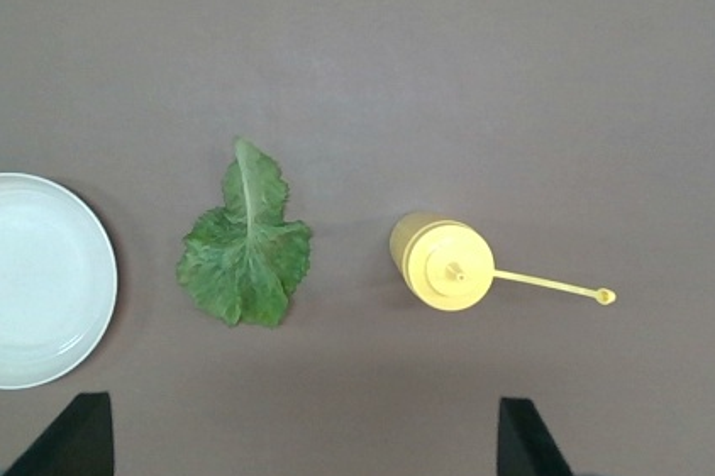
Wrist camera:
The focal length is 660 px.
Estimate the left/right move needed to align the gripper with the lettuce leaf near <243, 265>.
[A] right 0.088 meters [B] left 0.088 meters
B
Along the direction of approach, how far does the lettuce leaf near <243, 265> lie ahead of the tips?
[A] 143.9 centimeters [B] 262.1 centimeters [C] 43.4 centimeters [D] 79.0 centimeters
C
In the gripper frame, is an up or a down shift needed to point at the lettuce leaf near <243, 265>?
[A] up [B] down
B
